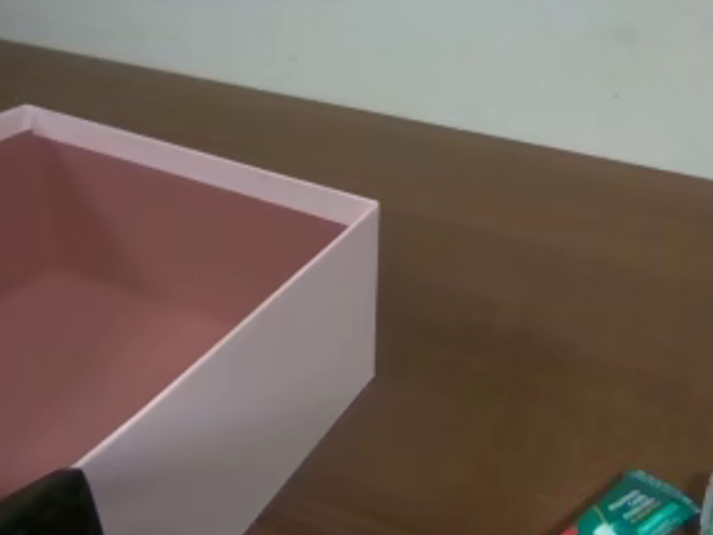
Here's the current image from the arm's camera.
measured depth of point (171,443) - 24.8 cm
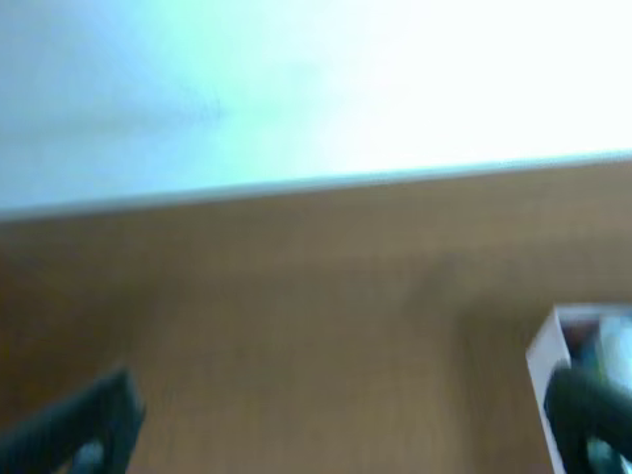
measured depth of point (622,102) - 52.2 cm
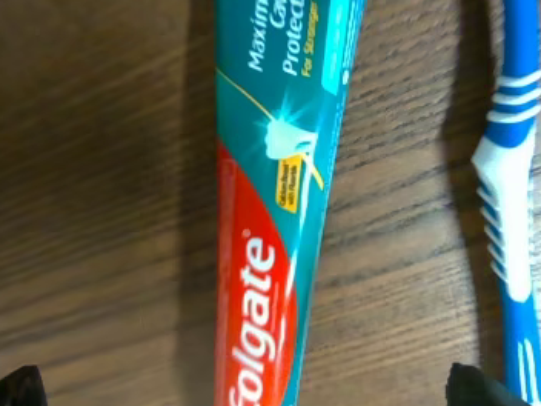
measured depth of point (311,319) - 13.5 cm
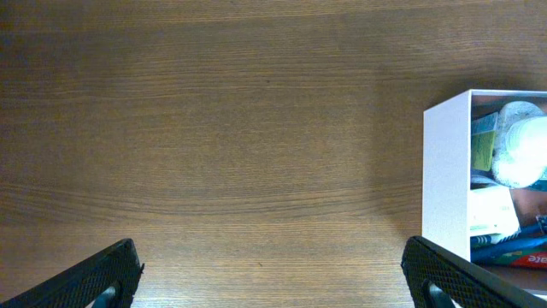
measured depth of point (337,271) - 35.2 cm
